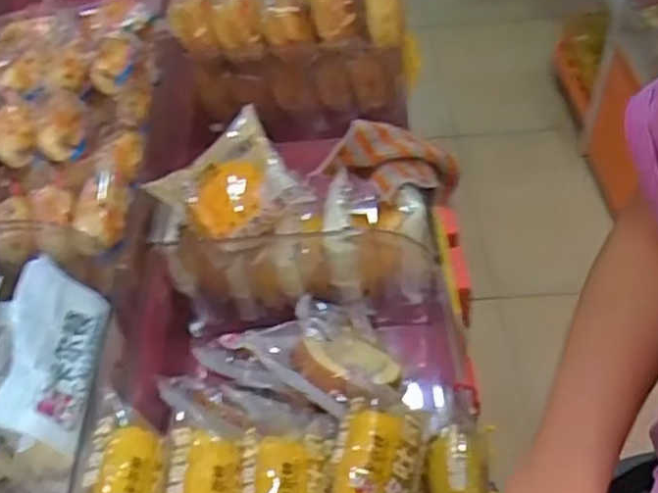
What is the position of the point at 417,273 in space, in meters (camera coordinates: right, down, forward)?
(0.092, 0.029, 0.770)

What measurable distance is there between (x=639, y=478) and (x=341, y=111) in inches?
26.52

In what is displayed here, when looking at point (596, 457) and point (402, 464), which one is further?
point (402, 464)

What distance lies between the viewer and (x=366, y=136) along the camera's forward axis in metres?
0.814

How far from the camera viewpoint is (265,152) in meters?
0.757

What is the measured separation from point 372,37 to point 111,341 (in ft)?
1.764

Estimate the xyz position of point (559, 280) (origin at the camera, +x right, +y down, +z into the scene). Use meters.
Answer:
(0.559, 0.083, 1.790)

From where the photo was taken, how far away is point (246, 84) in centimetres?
98.2

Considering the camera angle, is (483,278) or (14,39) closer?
(14,39)

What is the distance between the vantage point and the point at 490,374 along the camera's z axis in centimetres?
167.6

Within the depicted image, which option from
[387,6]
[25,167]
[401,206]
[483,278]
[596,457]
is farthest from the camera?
[483,278]

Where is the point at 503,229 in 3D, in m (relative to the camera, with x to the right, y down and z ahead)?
(0.442, -0.042, 1.870)

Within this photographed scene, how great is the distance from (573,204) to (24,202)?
1584mm

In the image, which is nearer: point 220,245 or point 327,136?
point 220,245

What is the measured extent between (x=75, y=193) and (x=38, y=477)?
0.875 feet

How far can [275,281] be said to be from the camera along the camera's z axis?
773 mm

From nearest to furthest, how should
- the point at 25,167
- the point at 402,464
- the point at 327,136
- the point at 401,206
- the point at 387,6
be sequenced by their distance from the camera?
the point at 402,464
the point at 25,167
the point at 401,206
the point at 387,6
the point at 327,136

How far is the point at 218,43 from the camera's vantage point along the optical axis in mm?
933

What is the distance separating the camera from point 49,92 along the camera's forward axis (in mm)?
710

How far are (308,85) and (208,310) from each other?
362 millimetres

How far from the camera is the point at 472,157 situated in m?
1.939

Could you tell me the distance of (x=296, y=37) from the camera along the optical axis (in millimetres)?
939

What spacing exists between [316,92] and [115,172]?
0.387 metres
